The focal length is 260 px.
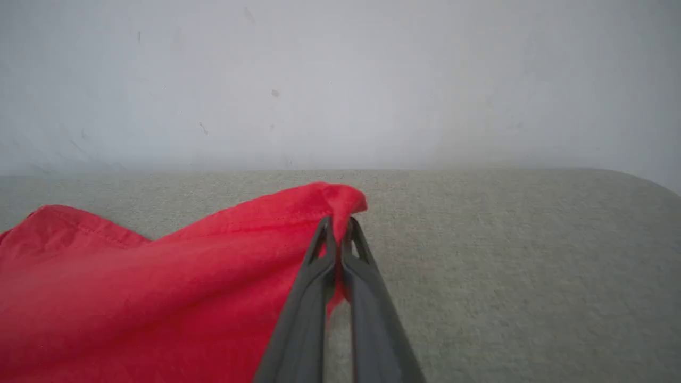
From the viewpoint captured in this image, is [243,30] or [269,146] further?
[269,146]

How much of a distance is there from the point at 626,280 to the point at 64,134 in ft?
2.353

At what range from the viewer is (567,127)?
0.325 meters

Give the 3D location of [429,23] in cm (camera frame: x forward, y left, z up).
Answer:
(26.6, -9.3, 17.1)

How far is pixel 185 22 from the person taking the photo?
285 millimetres

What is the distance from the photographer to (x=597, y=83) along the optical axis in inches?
11.22

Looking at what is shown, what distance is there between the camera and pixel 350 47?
0.945 feet

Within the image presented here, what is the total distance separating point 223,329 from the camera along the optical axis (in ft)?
0.584

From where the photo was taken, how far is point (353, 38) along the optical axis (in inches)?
11.10

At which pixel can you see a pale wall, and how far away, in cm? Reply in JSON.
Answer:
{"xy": [340, 80], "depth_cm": 31.4}

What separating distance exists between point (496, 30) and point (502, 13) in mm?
15

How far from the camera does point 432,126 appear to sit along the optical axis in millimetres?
344

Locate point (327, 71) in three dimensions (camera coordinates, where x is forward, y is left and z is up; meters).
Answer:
(0.308, 0.013, 0.140)

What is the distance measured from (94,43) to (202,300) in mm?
349

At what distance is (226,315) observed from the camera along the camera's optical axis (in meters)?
0.180

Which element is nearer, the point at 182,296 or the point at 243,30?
the point at 182,296

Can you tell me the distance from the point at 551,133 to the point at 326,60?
11.80 inches

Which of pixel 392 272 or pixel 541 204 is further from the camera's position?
pixel 541 204
